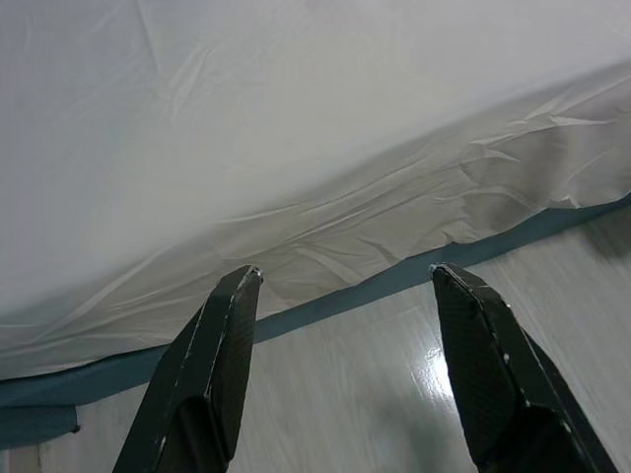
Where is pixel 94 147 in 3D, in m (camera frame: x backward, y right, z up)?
(-0.416, -0.238, 0.093)

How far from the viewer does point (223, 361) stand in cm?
7.6

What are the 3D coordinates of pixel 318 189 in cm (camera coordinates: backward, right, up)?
(-35.1, 0.1, 4.0)

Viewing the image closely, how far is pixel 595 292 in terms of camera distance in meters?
0.68

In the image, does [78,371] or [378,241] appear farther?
[78,371]

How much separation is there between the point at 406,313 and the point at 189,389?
2.175 ft

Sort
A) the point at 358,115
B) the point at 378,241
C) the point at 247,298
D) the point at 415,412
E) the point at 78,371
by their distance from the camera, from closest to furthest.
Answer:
the point at 247,298 < the point at 358,115 < the point at 378,241 < the point at 78,371 < the point at 415,412

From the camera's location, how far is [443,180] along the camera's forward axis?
0.38 metres

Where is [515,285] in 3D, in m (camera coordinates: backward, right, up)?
(-0.697, 0.354, -0.091)

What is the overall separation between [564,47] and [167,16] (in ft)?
1.41

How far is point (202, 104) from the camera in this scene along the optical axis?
1.319ft

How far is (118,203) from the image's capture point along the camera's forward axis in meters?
0.38

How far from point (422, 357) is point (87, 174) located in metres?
0.57

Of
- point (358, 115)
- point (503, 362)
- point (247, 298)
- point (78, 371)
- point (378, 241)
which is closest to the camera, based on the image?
point (503, 362)

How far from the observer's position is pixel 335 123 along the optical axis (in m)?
0.36

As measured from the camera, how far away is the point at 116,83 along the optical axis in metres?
0.45

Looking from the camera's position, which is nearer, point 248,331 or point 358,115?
point 248,331

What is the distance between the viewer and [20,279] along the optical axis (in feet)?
1.22

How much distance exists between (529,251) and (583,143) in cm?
37.8

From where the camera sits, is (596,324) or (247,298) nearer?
(247,298)

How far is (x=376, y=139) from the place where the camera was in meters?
0.35

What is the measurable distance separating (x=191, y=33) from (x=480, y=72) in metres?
0.32

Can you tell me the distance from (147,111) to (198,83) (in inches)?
2.47
